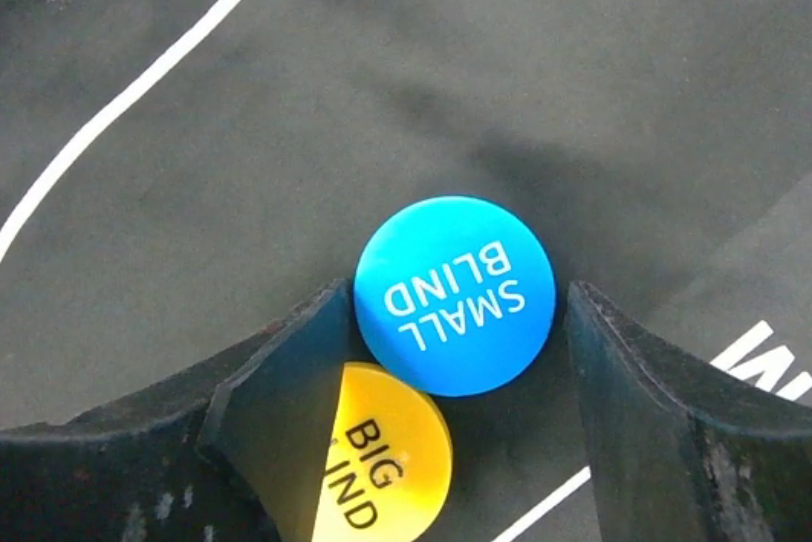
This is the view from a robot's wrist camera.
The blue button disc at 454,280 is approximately 4.8cm in width.
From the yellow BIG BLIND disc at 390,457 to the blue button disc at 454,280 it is 5.0cm.
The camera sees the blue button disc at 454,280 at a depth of 14.4cm.
